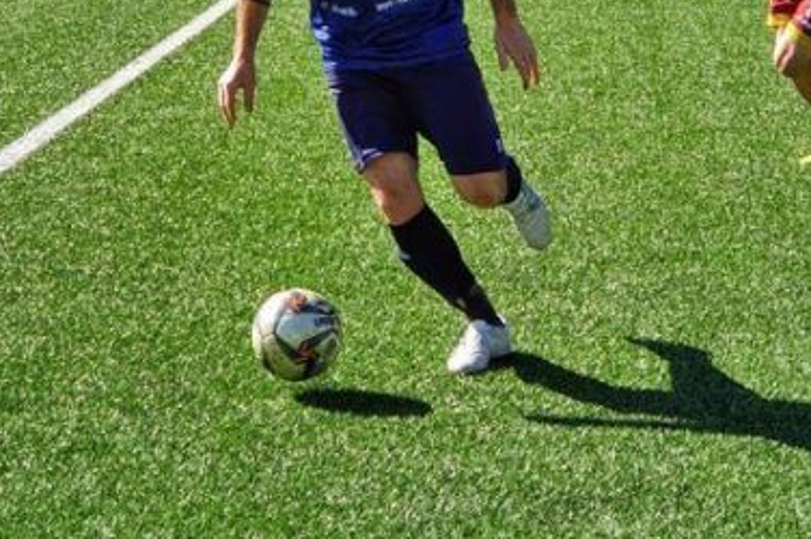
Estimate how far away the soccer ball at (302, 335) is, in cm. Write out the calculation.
Opposite edges: (297, 287), (297, 382)
Actual span ≈ 27.9 cm
Apparent span = 382 − 287 = 95 px
Focal length ≈ 1880 px
Depth = focal length × actual span / apparent span = 1880 × 27.9 / 95 = 552.1 cm
